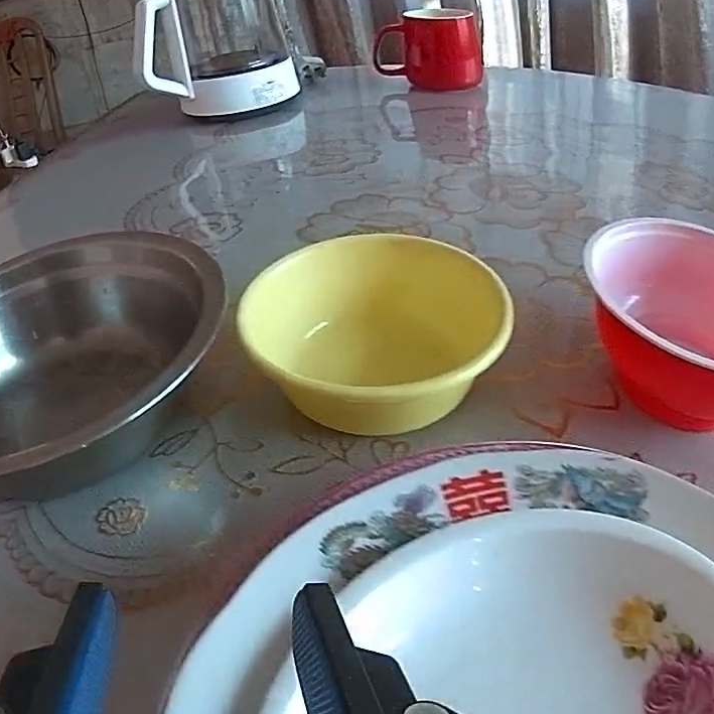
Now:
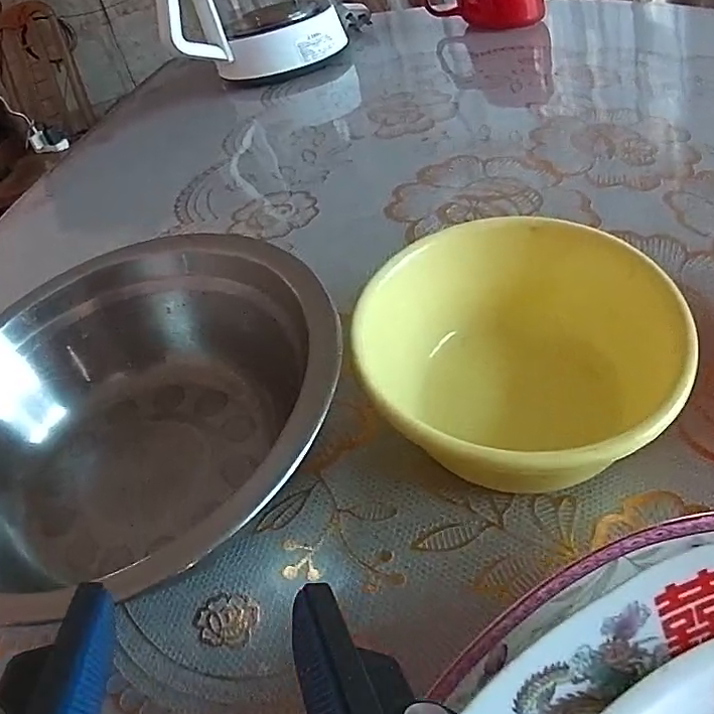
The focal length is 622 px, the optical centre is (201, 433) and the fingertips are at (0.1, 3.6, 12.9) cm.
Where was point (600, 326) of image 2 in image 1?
[443, 317]
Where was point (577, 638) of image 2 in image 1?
[373, 506]
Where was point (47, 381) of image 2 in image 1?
[3, 337]
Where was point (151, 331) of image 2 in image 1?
[89, 307]
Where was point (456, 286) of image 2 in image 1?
[331, 283]
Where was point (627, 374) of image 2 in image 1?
[459, 350]
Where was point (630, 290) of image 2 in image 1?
[469, 289]
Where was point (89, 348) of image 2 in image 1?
[38, 315]
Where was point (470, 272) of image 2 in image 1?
[344, 273]
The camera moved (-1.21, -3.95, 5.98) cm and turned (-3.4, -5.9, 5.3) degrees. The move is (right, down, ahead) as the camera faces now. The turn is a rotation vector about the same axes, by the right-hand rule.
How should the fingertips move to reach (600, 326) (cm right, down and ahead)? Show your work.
In image 1: (443, 317)
Lens distortion: too large to triangulate
Depth by eye ≈ 18.7 cm
Right of the camera ≈ 14.3 cm
Down from the camera ≈ -3.8 cm
From the fingertips = (right, down, depth) − fingertips = (14.3, -3.8, 18.7) − (0.1, 3.6, 12.9) = (14.2, -7.4, 5.8) cm
Between the fingers? no
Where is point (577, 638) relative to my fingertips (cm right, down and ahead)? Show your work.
In image 1: (373, 506)
Lens distortion: too large to triangulate
Depth by eye ≈ 11.2 cm
Right of the camera ≈ 8.2 cm
Down from the camera ≈ 4.5 cm
From the fingertips = (right, down, depth) − fingertips = (8.2, 4.5, 11.2) − (0.1, 3.6, 12.9) = (8.1, 0.9, -1.7) cm
Between the fingers? no
